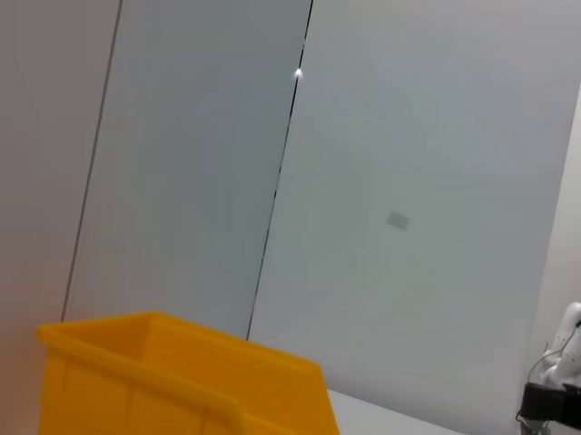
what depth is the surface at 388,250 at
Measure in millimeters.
814
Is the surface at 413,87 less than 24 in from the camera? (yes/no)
No.
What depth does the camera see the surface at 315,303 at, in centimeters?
84.4
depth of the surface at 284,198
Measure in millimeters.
870
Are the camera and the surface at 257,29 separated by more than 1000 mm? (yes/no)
No.
